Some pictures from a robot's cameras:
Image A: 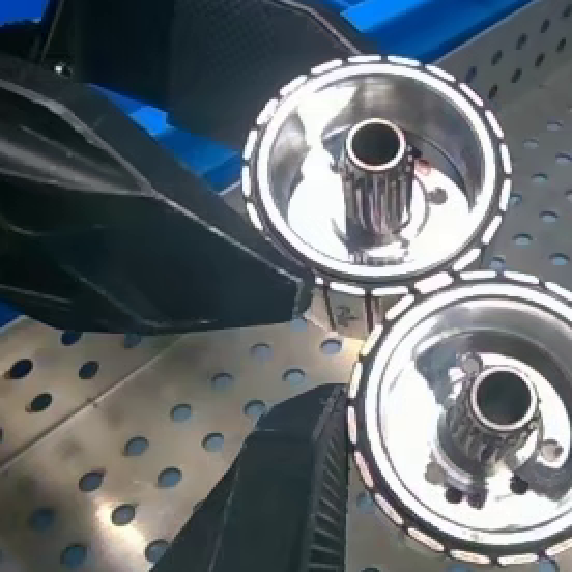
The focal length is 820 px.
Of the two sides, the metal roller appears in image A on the right.
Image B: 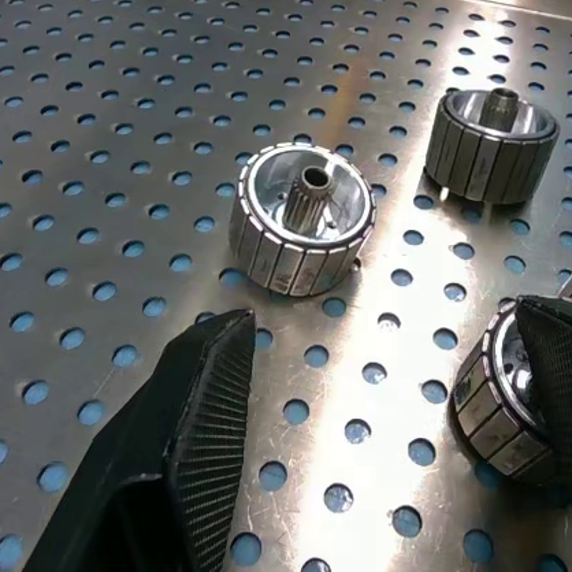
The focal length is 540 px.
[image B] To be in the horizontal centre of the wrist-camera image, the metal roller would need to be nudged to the left.
